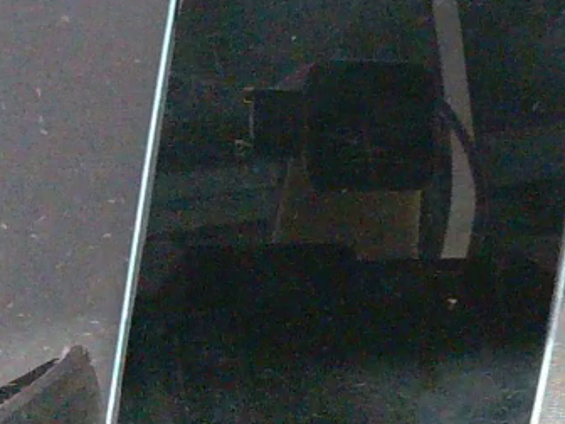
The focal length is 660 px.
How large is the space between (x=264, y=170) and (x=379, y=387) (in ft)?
0.136

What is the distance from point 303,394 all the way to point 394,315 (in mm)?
20

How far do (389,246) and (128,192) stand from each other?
0.148 ft

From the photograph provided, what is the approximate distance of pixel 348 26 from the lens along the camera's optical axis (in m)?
0.108

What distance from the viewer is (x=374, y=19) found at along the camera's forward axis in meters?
0.107

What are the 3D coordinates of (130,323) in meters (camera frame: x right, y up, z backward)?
(-0.025, -0.019, -0.118)

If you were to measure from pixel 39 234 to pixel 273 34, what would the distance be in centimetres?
5.3

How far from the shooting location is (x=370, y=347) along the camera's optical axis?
4.44 inches

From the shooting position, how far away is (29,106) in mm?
119

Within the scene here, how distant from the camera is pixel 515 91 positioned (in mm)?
107

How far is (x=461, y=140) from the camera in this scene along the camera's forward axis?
108 millimetres

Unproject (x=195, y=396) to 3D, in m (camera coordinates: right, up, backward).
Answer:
(-0.014, -0.031, -0.117)

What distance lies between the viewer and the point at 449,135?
10.9 cm

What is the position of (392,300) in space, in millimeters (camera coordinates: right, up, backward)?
(19, -15, -112)

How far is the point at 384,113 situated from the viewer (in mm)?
109

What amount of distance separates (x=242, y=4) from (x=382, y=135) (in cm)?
3.2

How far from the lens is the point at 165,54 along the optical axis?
0.113 metres

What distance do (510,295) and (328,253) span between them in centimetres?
3.2
